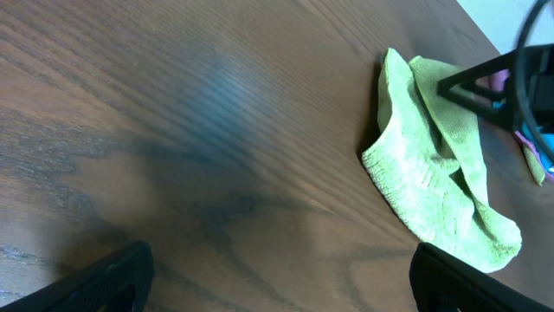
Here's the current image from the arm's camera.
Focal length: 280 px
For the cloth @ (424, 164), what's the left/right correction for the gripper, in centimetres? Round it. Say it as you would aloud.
right fifteen centimetres
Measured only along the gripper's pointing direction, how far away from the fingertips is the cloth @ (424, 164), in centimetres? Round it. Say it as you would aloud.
eighteen centimetres
